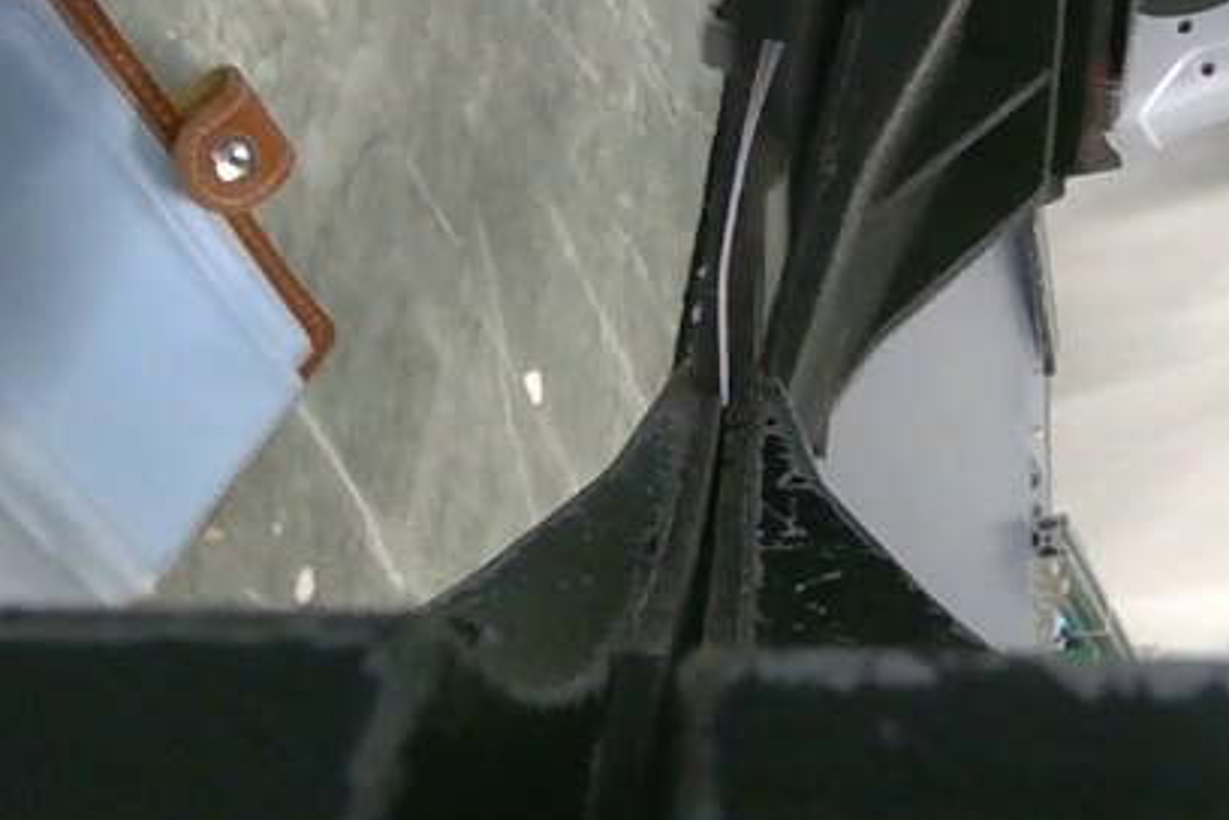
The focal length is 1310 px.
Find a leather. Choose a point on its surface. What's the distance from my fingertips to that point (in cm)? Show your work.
Where the fingertips would meet: pixel (735, 393), depth ≈ 14.9 cm
Leather: pixel (230, 119), depth ≈ 26.1 cm
Forward = object depth − fingertip depth = 26.1 − 14.9 = 11.2 cm
Right of the fingertips ≈ -10.6 cm
Down from the fingertips ≈ -4.2 cm
Total distance = √(forward² + right² + down²) = √(11.2² + (-10.6)² + (-4.2)²) = 16.0 cm
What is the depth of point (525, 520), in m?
0.372
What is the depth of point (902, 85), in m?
0.182
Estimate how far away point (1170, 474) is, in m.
1.779
